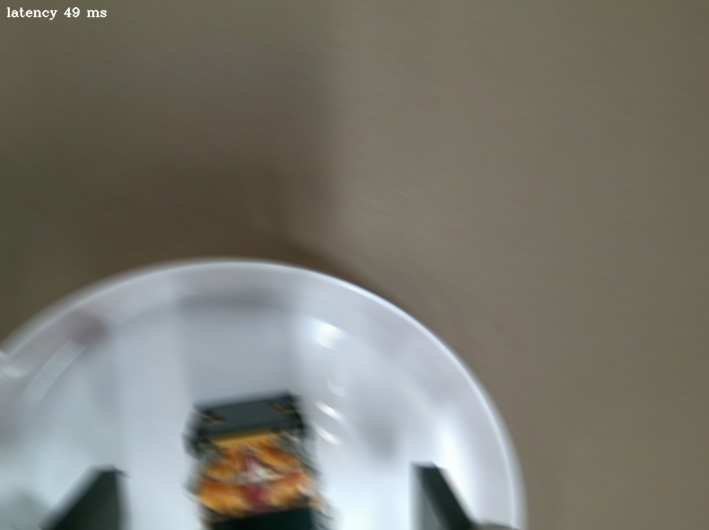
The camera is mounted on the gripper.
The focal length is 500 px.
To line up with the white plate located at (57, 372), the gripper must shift left.
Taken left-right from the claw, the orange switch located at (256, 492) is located 2 mm left.
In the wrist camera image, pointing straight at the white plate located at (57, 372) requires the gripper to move up.
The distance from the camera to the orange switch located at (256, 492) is 138 mm.
